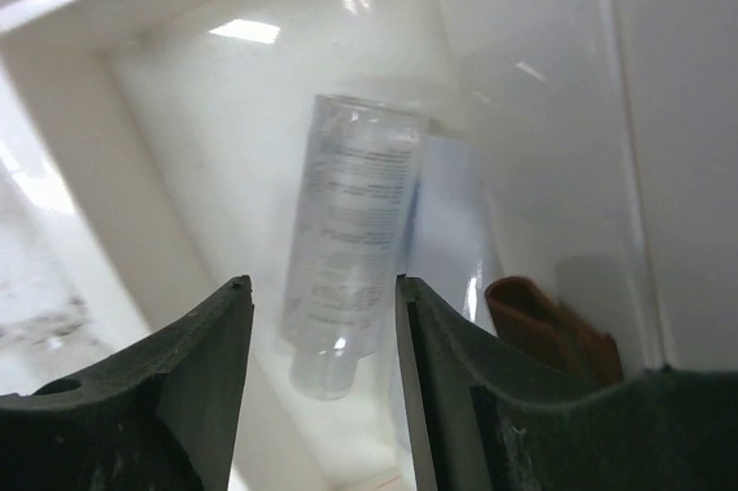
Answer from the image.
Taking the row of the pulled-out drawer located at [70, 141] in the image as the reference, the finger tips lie below it.
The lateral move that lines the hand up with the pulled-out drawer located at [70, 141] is 7.7 centimetres left.
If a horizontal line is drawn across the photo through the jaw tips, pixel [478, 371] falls below it.
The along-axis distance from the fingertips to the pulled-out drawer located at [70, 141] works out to 3.5 centimetres.
